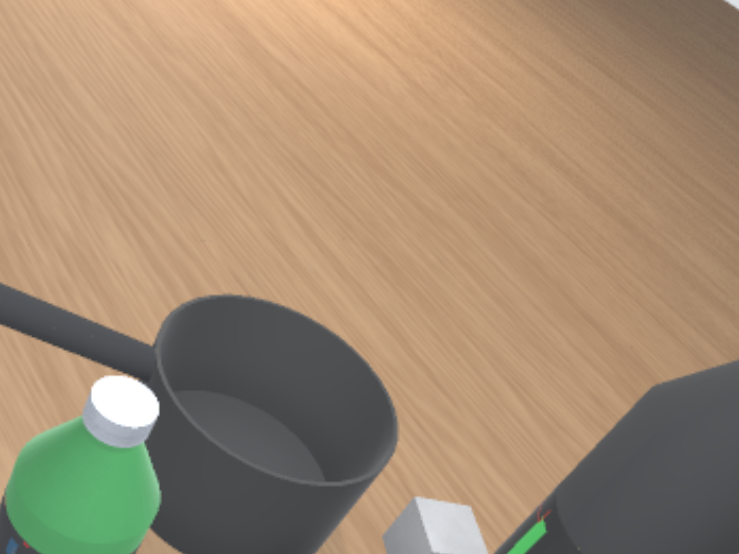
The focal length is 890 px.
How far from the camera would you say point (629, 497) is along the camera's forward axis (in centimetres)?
45.7

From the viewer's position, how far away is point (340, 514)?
0.555 meters

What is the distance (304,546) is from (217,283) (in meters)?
0.306

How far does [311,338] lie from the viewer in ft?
2.117

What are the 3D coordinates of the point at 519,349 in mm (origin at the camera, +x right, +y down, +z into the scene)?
(157, 77, 966)

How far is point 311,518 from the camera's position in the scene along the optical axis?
530 mm

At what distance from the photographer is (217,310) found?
61.6 cm

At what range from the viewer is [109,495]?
36.5 cm

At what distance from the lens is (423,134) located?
1.344m

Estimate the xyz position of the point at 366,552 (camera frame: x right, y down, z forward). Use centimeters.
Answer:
(-0.2, 19.5, 61.8)

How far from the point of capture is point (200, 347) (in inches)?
24.85

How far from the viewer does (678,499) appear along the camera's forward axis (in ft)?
1.448

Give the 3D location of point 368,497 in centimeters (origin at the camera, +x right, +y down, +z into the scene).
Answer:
(-0.1, 16.6, 66.5)
